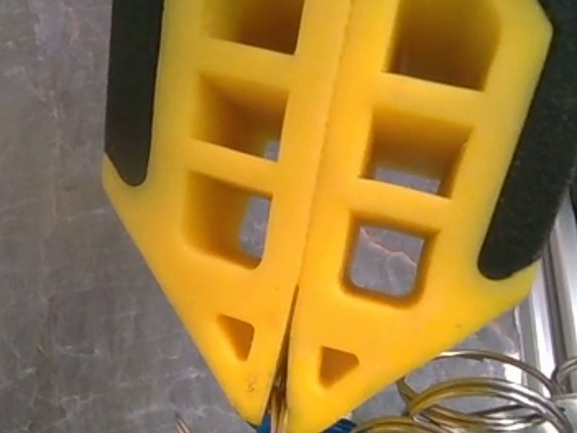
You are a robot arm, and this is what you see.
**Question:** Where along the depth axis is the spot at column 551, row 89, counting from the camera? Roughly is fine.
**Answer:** 6 cm

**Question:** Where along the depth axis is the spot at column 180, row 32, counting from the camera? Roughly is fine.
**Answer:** 7 cm

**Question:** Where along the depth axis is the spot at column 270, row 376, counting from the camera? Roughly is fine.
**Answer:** 8 cm

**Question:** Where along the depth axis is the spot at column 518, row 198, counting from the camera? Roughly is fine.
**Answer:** 7 cm

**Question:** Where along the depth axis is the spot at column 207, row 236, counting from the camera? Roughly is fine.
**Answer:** 8 cm

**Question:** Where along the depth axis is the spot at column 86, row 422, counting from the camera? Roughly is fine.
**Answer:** 27 cm

